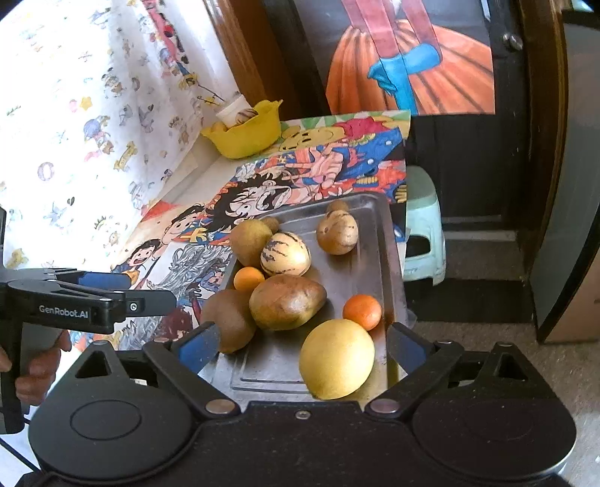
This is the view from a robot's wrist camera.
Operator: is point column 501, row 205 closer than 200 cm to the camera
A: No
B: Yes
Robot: B
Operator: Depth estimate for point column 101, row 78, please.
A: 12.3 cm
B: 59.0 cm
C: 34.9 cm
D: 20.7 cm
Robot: C
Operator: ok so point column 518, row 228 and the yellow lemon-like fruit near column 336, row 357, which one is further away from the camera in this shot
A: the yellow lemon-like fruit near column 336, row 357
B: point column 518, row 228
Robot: B
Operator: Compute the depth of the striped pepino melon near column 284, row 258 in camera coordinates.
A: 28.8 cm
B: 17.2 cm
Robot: A
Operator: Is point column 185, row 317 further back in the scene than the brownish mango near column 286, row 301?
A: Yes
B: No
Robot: A
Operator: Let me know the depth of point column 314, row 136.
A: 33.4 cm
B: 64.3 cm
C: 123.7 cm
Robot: B
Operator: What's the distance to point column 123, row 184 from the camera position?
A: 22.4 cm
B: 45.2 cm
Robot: B
